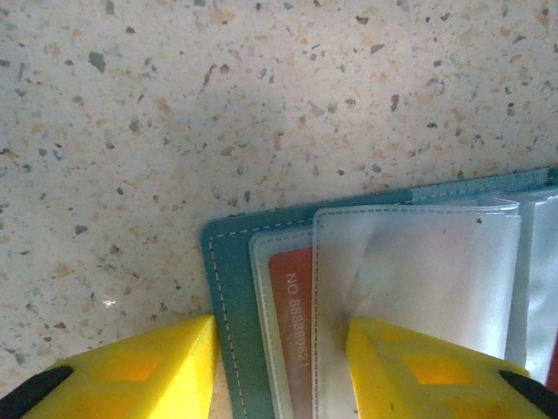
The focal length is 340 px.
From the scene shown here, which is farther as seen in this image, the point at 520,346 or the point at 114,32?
the point at 520,346

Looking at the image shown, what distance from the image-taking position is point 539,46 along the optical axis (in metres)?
0.092

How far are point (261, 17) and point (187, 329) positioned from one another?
76 mm

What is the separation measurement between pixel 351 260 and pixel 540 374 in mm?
73

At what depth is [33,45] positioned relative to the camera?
7.4 cm

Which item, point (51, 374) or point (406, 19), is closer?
point (51, 374)

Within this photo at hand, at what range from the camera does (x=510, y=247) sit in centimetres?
9.2

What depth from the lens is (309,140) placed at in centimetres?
8.8

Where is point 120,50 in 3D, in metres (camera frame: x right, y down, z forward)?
(-0.036, -0.036, 0.077)

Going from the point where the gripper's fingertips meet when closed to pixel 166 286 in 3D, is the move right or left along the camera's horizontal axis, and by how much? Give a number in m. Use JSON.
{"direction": "left", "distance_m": 0.031}

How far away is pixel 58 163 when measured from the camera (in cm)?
8.0

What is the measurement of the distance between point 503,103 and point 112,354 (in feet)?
0.383

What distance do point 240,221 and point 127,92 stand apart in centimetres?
4.1

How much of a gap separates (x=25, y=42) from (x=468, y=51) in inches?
4.23

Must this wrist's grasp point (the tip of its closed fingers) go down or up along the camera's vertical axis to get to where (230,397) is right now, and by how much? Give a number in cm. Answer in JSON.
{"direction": "down", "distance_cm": 2.2}

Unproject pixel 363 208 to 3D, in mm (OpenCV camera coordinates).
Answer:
(22, 0, 90)

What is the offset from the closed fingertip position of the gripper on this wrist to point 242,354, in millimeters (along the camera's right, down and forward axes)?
(-12, 8, 4)

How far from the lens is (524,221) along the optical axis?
0.303 ft

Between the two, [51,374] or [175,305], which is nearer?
[51,374]

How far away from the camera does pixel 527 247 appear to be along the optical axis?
9.3 cm

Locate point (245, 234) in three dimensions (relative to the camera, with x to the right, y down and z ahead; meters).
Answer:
(-0.009, 0.007, 0.090)

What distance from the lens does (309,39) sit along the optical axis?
83 mm

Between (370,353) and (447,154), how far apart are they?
5.8cm

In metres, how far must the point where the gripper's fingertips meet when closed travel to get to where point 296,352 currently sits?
0.009

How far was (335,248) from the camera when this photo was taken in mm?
91
